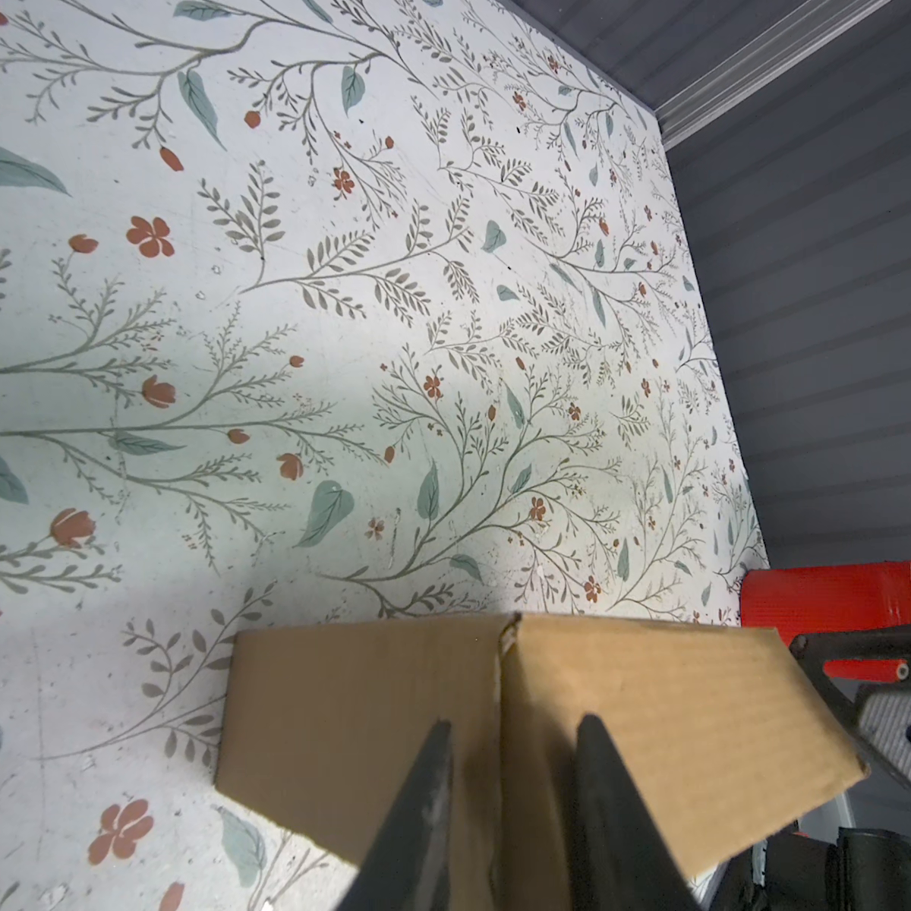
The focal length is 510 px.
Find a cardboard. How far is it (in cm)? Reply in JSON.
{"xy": [737, 754], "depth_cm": 13.9}
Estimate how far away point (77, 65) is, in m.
0.20
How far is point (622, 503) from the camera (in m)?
0.43
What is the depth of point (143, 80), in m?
0.21
